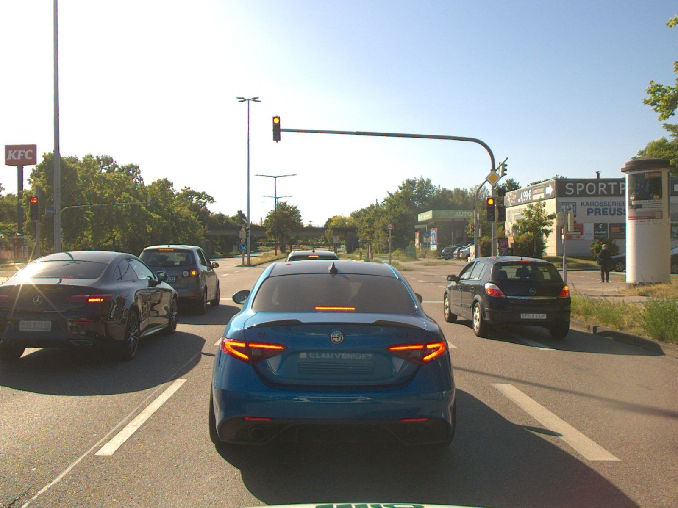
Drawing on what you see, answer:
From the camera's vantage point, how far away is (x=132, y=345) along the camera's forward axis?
937 cm

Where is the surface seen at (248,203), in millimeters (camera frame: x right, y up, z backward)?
(-8061, 4309, -61131)

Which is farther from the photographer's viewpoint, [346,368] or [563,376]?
[563,376]

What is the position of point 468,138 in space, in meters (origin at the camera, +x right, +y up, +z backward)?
(4.69, 3.99, -24.81)

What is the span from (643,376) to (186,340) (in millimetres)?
7022

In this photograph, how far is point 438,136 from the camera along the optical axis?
24.8 metres

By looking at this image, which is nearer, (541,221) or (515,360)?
(515,360)

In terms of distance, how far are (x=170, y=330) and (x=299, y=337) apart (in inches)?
320

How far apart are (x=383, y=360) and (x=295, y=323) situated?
2.08 ft

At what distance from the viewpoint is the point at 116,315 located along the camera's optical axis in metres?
8.74

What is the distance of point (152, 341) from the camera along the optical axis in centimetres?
1131

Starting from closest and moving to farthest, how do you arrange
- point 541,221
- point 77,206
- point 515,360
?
point 515,360
point 541,221
point 77,206

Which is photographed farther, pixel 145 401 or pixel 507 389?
pixel 507 389

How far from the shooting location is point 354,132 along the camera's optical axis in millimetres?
24670

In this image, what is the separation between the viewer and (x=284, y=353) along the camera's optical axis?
455 centimetres

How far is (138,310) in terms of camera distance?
9.73 metres

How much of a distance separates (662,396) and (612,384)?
0.72 m

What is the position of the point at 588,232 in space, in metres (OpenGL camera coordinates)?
(20.31, 1.67, -55.80)

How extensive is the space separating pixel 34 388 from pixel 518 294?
26.7 ft

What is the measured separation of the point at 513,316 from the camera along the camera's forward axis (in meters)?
12.1

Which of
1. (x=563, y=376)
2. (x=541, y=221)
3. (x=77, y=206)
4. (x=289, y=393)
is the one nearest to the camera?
(x=289, y=393)

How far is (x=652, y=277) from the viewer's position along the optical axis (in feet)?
73.9

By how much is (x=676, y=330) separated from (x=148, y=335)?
829 cm
